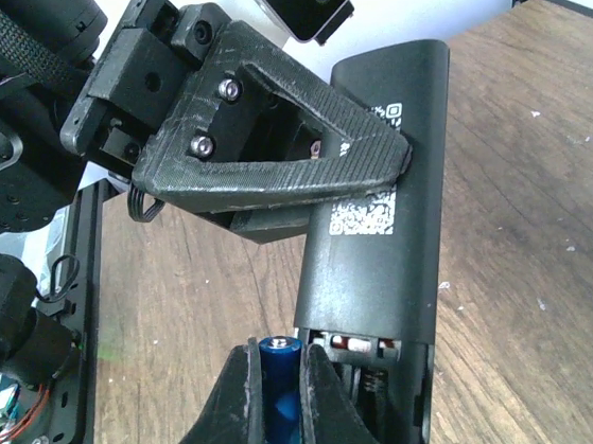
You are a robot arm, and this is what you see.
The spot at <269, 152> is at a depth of 165 mm.
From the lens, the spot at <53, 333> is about 408 mm away.
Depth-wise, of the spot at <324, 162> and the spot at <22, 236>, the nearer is the spot at <324, 162>.
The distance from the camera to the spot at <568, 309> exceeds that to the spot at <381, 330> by 213 mm.
